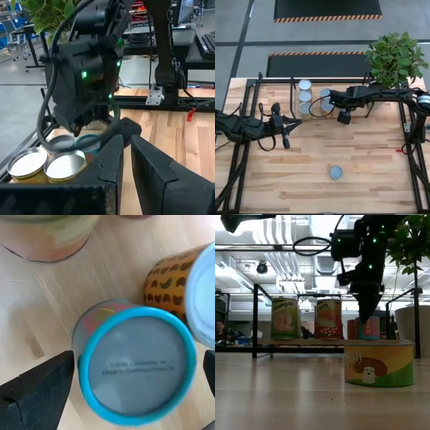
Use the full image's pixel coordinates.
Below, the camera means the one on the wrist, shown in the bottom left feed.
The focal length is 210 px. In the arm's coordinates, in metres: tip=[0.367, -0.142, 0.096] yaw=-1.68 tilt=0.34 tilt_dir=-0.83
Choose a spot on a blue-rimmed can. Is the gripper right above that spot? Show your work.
Blue-rimmed can: at (135, 362)
Spot straight below the gripper: (143, 363)
Gap right in the picture ≈ -0.005 m
Gap up in the picture ≈ 0.001 m
Picture right, in the arm's axes = (cos(yaw), sin(yaw)) = (cos(-1.68), sin(-1.68)) = (-0.109, -0.994)
Picture up, in the arm's axes = (-sin(yaw), cos(yaw)) = (0.994, -0.109)
Move = gap right * picture right + gap up * picture up = -0.005 * (-0.109, -0.994) + 0.001 * (0.994, -0.109) = (0.002, 0.005) m
New position = tip + move = (0.367, -0.142) + (0.002, 0.005) = (0.369, -0.137) m
Distance to move = sqrt(0.002^2 + 0.005^2) = 0.005 m
Lined up (within 0.02 m)? 0.005 < 0.02, so yes
